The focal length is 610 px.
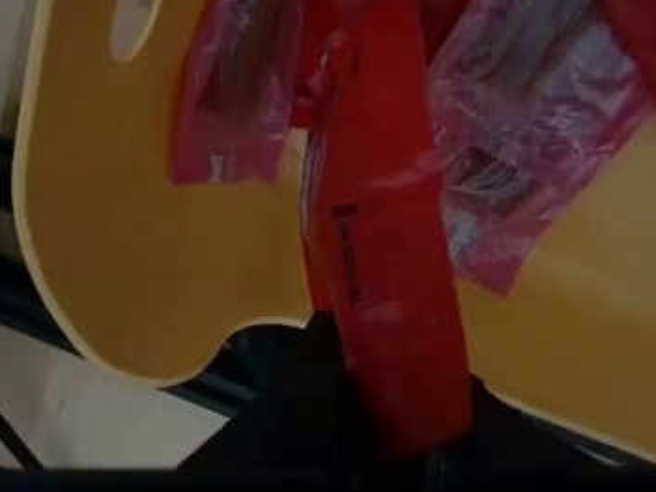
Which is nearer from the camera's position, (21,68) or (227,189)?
(227,189)

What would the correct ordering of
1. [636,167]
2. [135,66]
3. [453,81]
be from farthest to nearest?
[636,167]
[453,81]
[135,66]

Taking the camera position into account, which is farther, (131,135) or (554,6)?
(554,6)

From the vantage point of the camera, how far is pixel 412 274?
0.075m

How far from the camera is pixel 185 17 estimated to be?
0.500 feet

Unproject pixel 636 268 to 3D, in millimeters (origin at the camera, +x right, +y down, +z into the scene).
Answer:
(115, 8, 235)

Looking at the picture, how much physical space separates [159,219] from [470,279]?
0.390 feet

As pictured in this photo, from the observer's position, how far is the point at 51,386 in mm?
283

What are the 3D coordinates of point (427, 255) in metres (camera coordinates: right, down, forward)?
(0.012, 0.001, 0.075)

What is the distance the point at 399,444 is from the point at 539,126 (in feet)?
0.522

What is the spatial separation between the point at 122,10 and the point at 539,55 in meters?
0.143

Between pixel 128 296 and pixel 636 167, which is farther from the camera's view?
pixel 636 167

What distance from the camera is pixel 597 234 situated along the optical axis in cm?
23.0

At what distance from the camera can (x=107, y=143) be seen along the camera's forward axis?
5.26 inches

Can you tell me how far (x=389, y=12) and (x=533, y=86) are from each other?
0.128m

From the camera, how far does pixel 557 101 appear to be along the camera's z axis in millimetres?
201

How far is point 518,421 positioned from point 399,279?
0.021m

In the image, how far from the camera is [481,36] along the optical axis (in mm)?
188

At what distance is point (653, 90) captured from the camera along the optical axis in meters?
0.201

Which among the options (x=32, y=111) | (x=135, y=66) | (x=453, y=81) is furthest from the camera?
(x=453, y=81)

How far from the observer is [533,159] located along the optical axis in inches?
8.27

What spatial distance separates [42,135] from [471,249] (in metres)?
0.156

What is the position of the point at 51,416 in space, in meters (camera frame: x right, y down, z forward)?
(-0.138, 0.085, 0.292)
